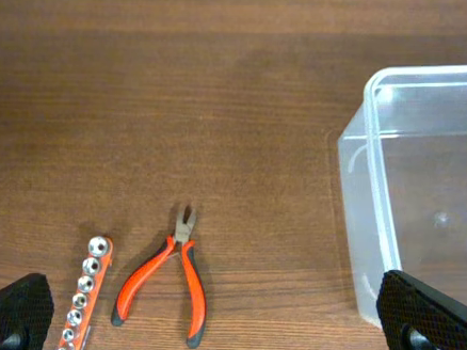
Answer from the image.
Find which of the orange socket rail at (99, 259) and the container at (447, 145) is closer to the robot's fingertips. The orange socket rail
How far ahead of your fingertips is the red-handled pliers, counting only the way the gripper faces? ~0.150 m
By how much, and which way, is the red-handled pliers off to the side of the gripper? Left 0.054 m
